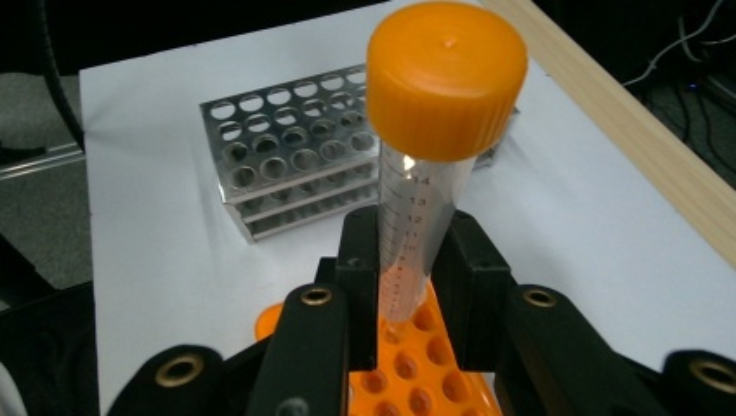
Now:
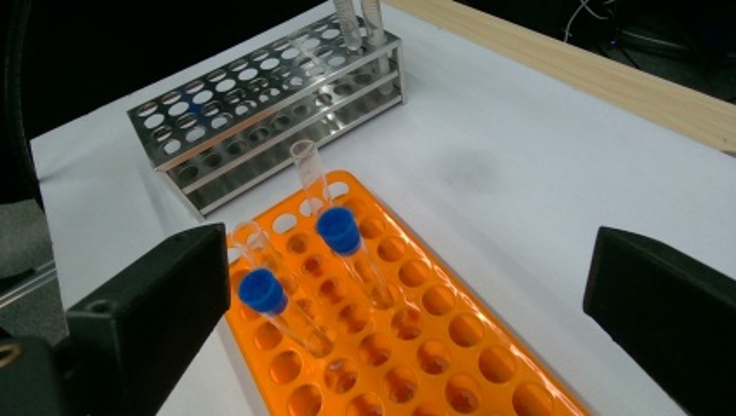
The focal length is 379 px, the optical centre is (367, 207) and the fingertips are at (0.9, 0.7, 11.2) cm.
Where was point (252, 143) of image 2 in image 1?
[328, 183]
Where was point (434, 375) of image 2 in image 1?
out of view
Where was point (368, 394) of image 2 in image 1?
out of view
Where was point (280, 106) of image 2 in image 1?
[370, 157]
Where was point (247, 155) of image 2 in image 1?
[319, 195]
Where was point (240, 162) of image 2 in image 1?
[309, 201]
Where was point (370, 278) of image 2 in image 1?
out of view
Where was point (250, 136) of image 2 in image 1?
[327, 173]
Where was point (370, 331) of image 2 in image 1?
out of view
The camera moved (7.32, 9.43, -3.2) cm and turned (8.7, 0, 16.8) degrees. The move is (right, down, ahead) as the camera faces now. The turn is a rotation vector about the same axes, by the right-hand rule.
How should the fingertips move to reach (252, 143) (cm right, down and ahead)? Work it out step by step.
Same point in image 1: (328, 183)
Lens distortion: small
With the camera's turn undone = (328, 183) rotated by (-8.7, 0, -16.8) degrees = (331, 252)
Shift in y = 252 − 143 = 109 px
Pixels from centre = 252 − 207 = 45 px
Depth = (focal length × move down − pixels from centre × move ahead) ÷ shift = (379 × 9.43 − 45 × (-3.2)) ÷ 109 = (3573.97 − (-144)) ÷ 109 = 3717.97 ÷ 109 = 34.1 cm
Right of the camera ≈ -10.4 cm
Down from the camera ≈ -5.9 cm
Offset = (right, down, depth) − fingertips = (-10.4, -5.9, 34.1) − (0.9, 0.7, 11.2) = (-11.3, -6.6, 22.9) cm
Between the fingers? no
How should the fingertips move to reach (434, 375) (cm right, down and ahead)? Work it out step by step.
Same point in image 1: out of view, so can't triangulate
Estimated depth ≈ 19.3 cm
Right of the camera = (x − centre x) × depth ÷ focal length = (434 − 367) × 19.3 ÷ 379 = 3.4 cm
Down from the camera = (y − centre y) × depth ÷ focal length = (375 − 207) × 19.3 ÷ 379 = 8.6 cm
Offset = (right, down, depth) − fingertips = (3.4, 8.6, 19.3) − (0.9, 0.7, 11.2) = (2.5, 7.9, 8.1) cm
Between the fingers? no
